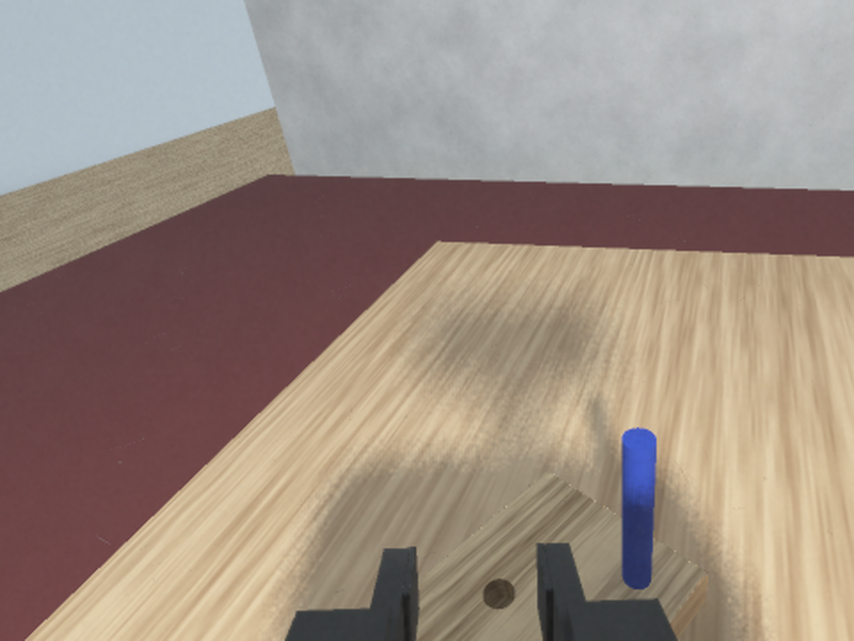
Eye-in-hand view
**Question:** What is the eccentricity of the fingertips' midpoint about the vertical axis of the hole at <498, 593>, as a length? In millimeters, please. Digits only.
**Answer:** 42

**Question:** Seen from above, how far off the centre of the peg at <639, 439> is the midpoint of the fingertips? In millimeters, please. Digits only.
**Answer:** 61

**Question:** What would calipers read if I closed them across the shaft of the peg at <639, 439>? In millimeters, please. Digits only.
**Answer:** 9

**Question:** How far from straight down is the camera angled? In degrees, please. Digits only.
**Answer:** 60

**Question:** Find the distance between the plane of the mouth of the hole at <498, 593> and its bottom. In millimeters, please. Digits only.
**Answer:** 10

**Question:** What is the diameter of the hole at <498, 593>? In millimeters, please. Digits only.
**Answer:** 11

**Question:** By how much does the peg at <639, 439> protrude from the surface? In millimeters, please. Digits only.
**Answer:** 60

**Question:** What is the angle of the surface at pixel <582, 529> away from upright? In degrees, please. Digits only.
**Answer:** 90

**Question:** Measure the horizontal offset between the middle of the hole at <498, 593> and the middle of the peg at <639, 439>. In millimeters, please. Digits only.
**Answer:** 45

